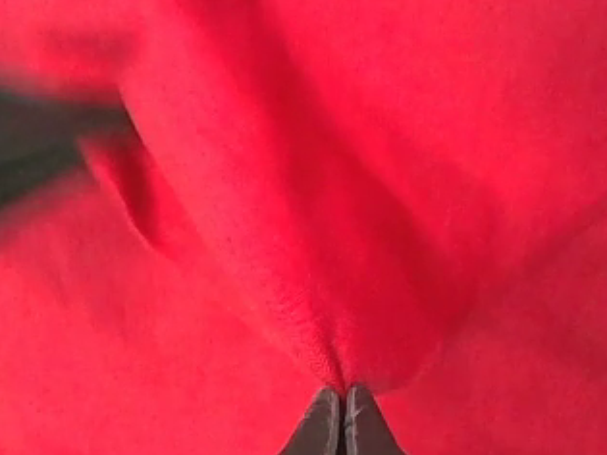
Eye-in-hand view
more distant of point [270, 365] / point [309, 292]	point [270, 365]
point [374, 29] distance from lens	19.9 centimetres
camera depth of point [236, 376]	24.8 centimetres
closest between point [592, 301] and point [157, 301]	point [592, 301]
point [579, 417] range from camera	18.8 centimetres
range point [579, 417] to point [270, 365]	9.6 centimetres
